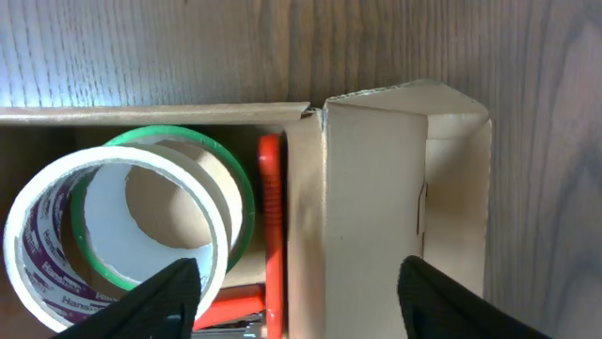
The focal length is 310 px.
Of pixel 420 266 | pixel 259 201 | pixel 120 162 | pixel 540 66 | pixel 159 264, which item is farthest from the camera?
pixel 540 66

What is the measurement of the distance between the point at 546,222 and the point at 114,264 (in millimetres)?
314

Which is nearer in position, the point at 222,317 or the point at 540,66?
the point at 222,317

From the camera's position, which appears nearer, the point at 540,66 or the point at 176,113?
the point at 176,113

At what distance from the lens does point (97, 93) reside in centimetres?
19.0

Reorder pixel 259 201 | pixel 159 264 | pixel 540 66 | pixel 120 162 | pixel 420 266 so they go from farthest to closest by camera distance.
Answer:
pixel 540 66, pixel 259 201, pixel 159 264, pixel 120 162, pixel 420 266

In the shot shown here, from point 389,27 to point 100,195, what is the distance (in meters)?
0.208

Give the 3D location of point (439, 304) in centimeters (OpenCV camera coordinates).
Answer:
(3.2, 3.1, 6.9)

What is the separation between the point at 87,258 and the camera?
5.83 inches

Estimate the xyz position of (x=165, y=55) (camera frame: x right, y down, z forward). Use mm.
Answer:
(-85, -72, 193)

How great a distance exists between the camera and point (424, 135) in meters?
0.209

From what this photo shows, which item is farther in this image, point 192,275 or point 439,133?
point 439,133

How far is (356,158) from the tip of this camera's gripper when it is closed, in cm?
5.7

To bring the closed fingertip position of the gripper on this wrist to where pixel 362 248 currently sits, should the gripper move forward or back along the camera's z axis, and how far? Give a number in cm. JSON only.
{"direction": "forward", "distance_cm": 4.4}

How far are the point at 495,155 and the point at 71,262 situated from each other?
284 millimetres

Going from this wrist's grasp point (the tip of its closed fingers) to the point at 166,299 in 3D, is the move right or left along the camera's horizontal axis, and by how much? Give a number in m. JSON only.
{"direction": "left", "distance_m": 0.032}

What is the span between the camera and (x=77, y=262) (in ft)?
0.496

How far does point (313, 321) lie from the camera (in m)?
0.134

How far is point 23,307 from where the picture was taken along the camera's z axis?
13.9 cm

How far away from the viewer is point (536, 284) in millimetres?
256

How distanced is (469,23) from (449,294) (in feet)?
0.722

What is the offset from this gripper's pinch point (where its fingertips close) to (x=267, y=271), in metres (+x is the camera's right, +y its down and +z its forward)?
(-0.020, 0.032, 0.103)

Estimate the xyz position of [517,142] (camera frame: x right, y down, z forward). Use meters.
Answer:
(0.172, -0.020, 0.237)

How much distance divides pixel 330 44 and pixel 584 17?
0.201 m

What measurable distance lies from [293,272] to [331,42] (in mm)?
152

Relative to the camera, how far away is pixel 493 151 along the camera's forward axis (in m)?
0.235

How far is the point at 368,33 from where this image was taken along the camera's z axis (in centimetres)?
21.0
